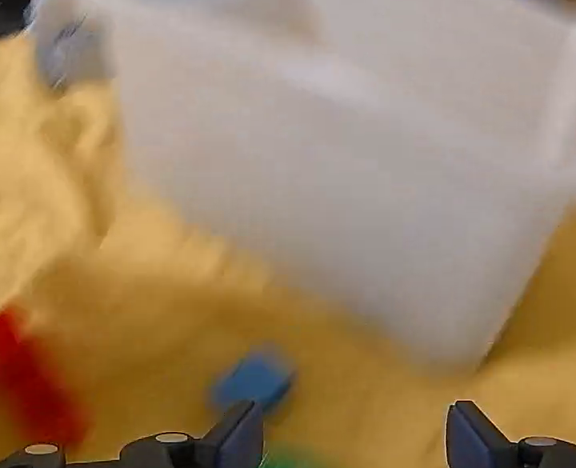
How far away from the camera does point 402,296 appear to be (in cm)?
26.2

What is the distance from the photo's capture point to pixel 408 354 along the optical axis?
0.918 ft

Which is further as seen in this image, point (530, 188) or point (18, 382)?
point (18, 382)

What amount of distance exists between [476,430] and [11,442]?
0.667ft

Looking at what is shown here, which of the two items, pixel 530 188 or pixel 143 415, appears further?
pixel 143 415

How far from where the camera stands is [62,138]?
38.8 cm

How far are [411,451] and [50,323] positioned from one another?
0.181 meters

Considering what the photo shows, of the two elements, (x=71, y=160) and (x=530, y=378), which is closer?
(x=530, y=378)

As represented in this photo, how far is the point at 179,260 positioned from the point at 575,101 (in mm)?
239

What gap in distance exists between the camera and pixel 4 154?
1.215 ft

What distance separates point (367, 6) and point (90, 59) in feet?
0.726

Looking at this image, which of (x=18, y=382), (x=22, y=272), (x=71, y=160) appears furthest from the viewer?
(x=71, y=160)

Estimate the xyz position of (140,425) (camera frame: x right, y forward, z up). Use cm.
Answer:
(-6.5, 24.2, -8.0)

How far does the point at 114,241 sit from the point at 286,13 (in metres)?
0.197

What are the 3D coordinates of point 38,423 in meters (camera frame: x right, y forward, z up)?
(-0.108, 0.229, -0.077)

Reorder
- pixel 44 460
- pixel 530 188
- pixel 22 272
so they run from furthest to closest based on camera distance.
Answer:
1. pixel 22 272
2. pixel 530 188
3. pixel 44 460

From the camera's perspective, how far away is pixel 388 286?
0.265m

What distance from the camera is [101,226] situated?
0.336 metres

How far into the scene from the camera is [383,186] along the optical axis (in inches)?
9.16

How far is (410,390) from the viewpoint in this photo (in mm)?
265

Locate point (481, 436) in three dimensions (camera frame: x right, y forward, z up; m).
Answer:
(0.038, 0.110, -0.041)

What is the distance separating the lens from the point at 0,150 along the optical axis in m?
0.373

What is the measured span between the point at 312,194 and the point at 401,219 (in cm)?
4.4
